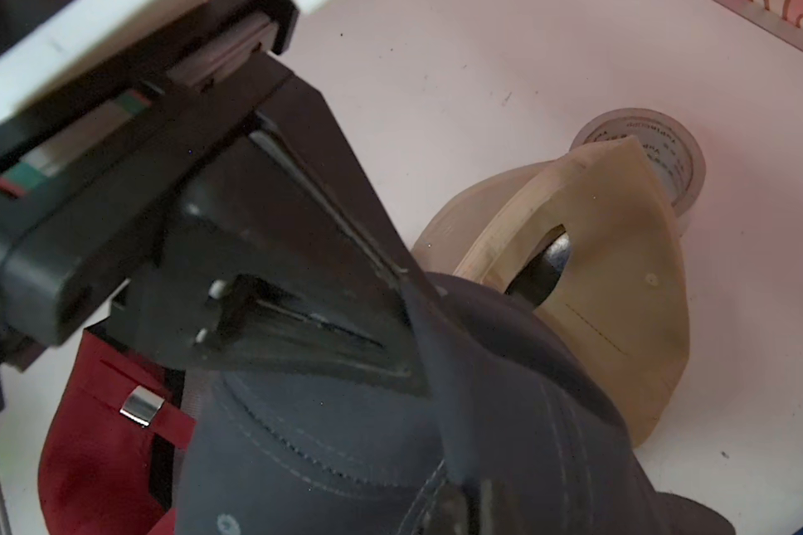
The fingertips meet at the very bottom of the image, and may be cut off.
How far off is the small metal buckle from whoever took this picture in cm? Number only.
37.0

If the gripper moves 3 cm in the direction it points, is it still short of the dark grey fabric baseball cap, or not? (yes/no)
yes

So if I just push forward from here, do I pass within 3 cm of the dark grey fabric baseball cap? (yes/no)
no

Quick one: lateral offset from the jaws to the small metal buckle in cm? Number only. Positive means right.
-22.5

